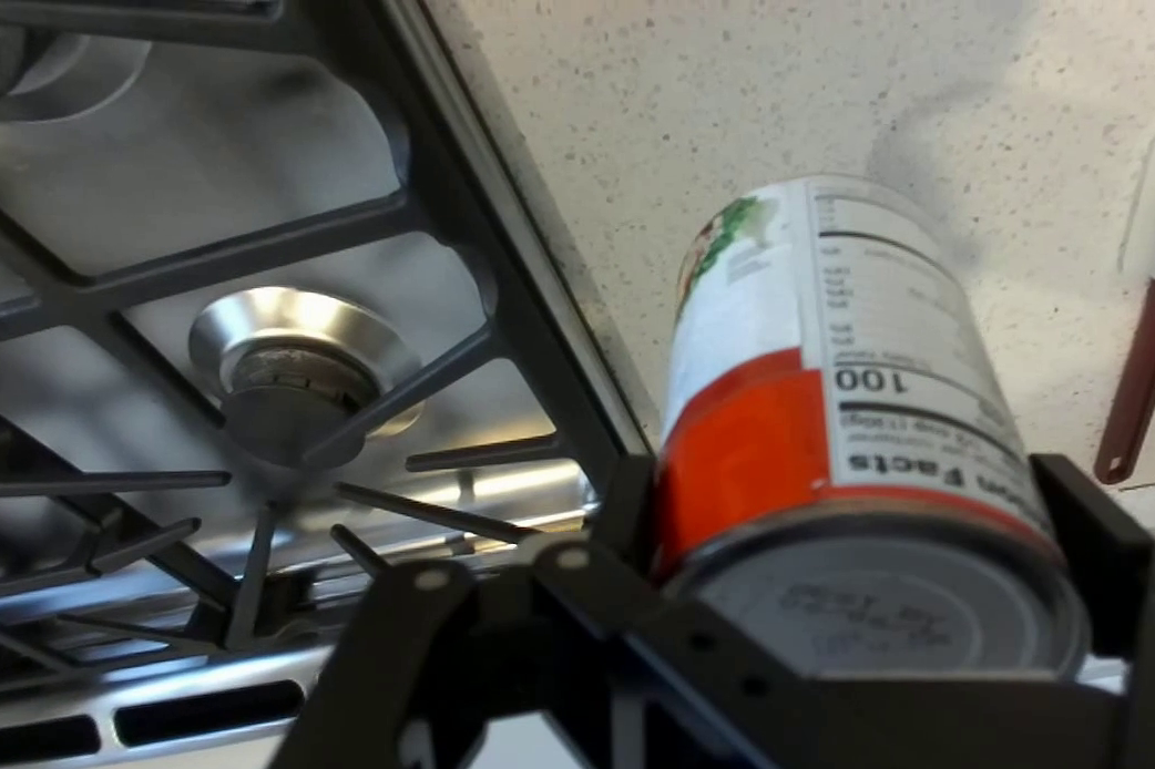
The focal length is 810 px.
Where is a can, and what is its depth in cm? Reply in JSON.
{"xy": [844, 355], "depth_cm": 14.2}
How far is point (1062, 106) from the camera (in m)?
0.29
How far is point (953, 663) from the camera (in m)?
0.14
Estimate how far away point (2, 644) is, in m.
0.49
